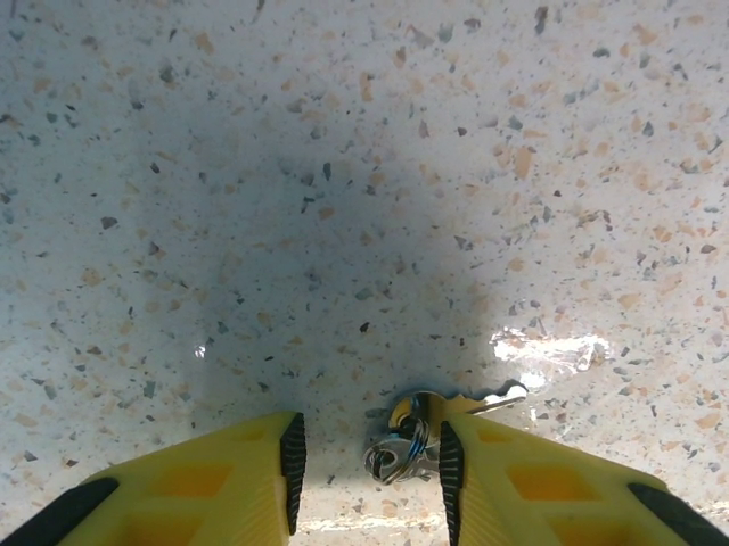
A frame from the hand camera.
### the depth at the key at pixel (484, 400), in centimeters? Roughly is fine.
10 cm

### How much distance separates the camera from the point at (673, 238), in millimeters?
88 mm

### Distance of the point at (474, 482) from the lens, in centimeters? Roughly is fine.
7 cm

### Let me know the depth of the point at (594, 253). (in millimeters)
88 mm

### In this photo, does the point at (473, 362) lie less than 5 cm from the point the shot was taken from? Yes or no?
no

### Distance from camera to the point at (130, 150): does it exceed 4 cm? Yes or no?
yes

